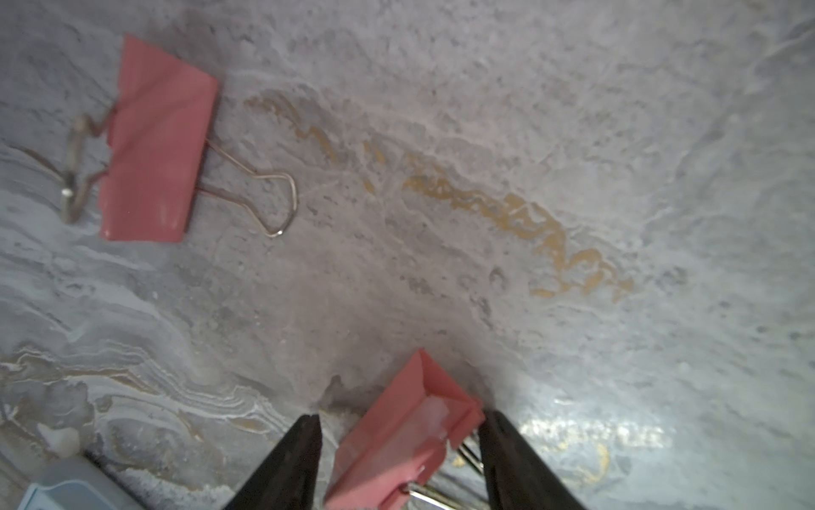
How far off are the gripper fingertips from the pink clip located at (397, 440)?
Roughly 1.3 cm.

